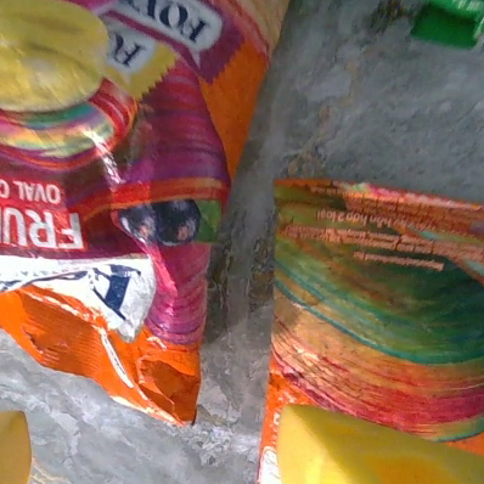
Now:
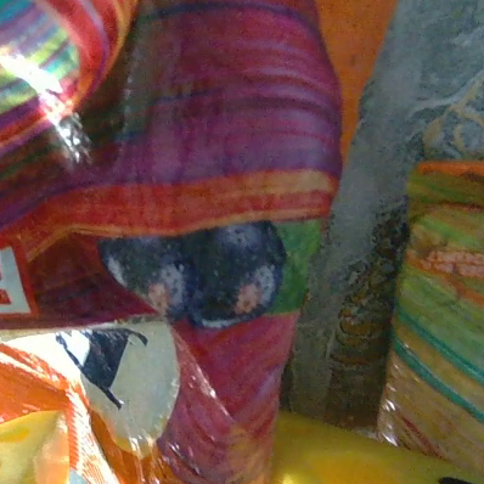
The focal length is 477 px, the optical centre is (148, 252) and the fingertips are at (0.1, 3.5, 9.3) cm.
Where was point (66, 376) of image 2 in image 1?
[93, 310]
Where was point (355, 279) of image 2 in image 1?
[259, 248]
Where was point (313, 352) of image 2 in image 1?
[238, 293]
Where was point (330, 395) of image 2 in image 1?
[249, 319]
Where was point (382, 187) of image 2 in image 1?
[268, 196]
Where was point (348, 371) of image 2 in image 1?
[258, 304]
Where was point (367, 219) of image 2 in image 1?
[263, 213]
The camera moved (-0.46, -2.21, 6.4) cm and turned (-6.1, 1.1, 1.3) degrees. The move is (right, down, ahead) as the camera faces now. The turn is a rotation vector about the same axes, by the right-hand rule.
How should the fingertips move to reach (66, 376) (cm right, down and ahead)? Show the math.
Same point in image 1: (93, 310)
Lens distortion: small
With the camera's turn undone = (93, 310) rotated by (6.1, -1.1, -1.3) degrees = (85, 260)
Shift in y = 260 − 376 = -116 px
Pixels from centre = 260 − 252 = 8 px
Depth = (focal length × move down − pixels from centre × move ahead) / shift = (477 × (-2.21) − 8 × 6.4) / (-116) = (-1054.17 − 51.2) / (-116) = -1105.37 / (-116) = 9.5 cm
Right of the camera = (x − centre x) × depth / focal length = (66 − 148) × 9.5 / 477 = -1.6 cm
Down from the camera = (y − centre y) × depth / focal length = (376 − 252) × 9.5 / 477 = 2.5 cm
From the fingertips = (right, down, depth) − fingertips = (-1.6, 2.5, 9.5) − (0.1, 3.5, 9.3) = (-1.7, -1.0, 0.2) cm
Between the fingers? maybe
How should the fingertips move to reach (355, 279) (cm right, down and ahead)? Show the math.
Same point in image 1: (259, 248)
Lens distortion: small
With the camera's turn undone = (259, 248) rotated by (6.1, -1.1, -1.3) degrees = (249, 195)
Shift in x = 249 − 355 = -106 px
Pixels from centre = 249 − 148 = 101 px
Depth = (focal length × move right − pixels from centre × move ahead) / shift = (477 × (-0.46) − 101 × 6.4) / (-106) = (-219.42 − 646.4) / (-106) = -865.82 / (-106) = 8.2 cm
Right of the camera = (x − centre x) × depth / focal length = (355 − 148) × 8.2 / 477 = 3.6 cm
Down from the camera = (y − centre y) × depth / focal length = (279 − 252) × 8.2 / 477 = 0.5 cm
From the fingertips = (right, down, depth) − fingertips = (3.6, 0.5, 8.2) − (0.1, 3.5, 9.3) = (3.5, -3.0, -1.1) cm
Between the fingers? no
